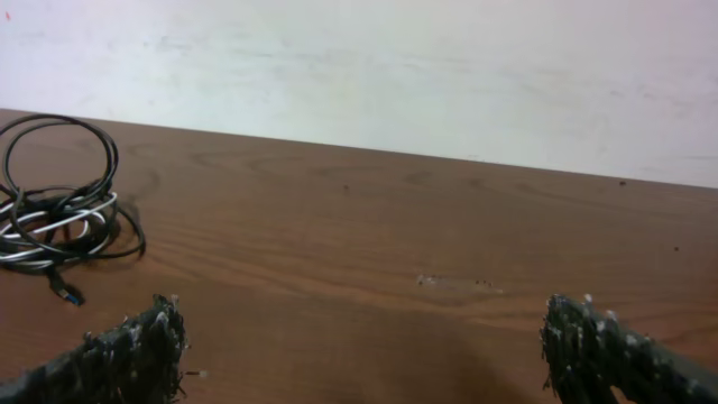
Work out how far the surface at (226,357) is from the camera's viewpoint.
approx. 10.6 in
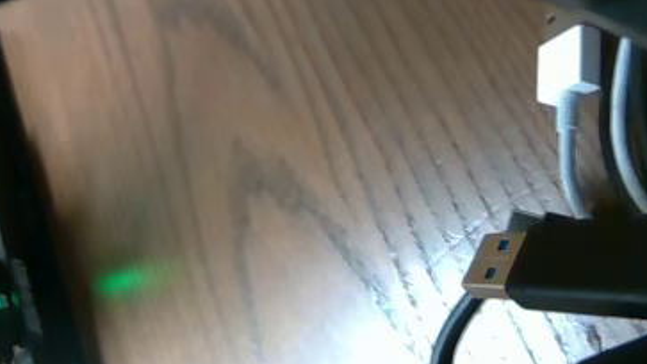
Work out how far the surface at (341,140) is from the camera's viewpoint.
approx. 7.1 in
